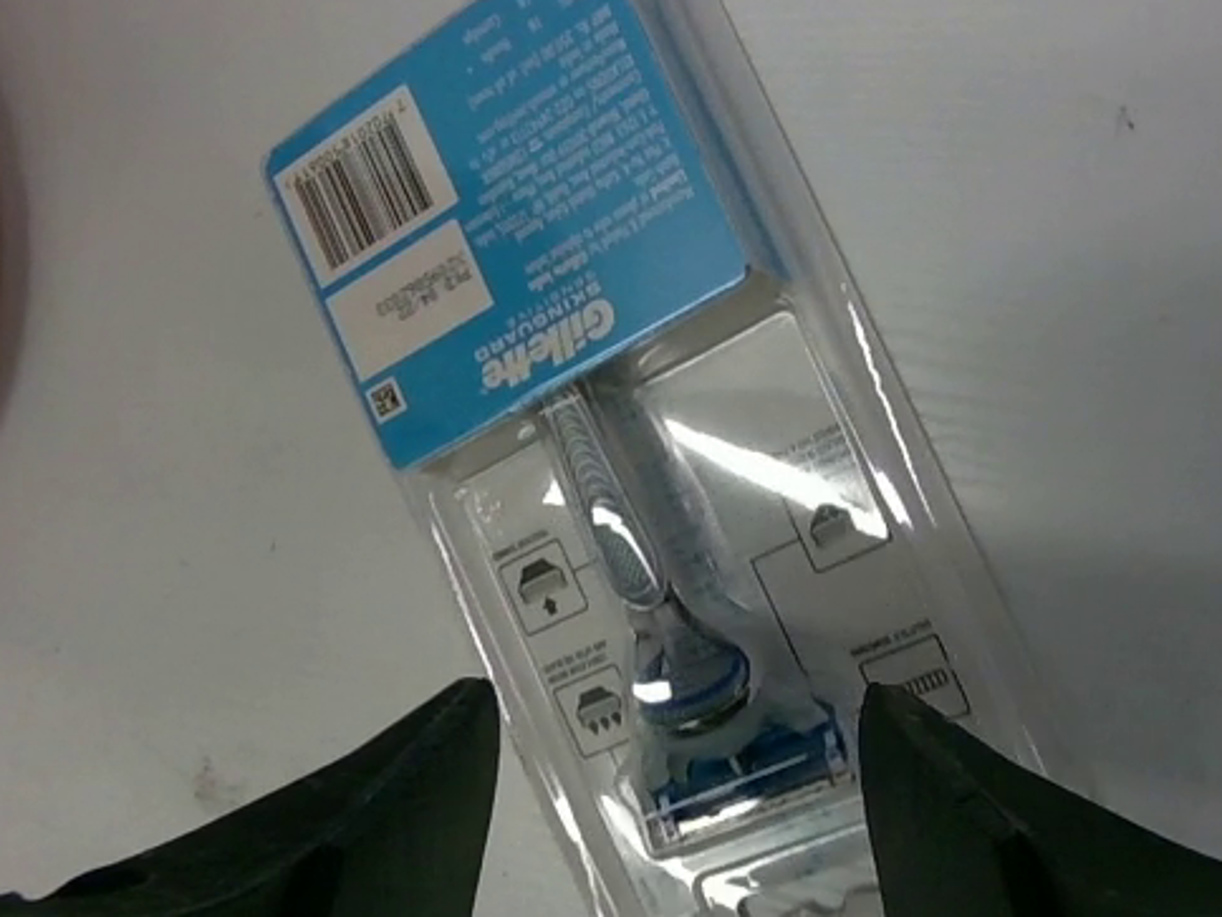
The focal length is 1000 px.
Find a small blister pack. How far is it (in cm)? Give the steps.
Position in the image: (642, 413)
Opposite edges: (457, 13), (866, 910)
Size in pixels = √((866 - 457)² + (910 - 13)²) = 986 px
Actual size ≈ 18.3 cm
Distance from the camera = focal length × actual size / size in pixels = 1000 × 18.3 / 986 = 18.6 cm
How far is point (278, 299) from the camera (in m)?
0.221
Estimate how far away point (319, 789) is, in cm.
9.8
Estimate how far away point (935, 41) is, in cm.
17.3
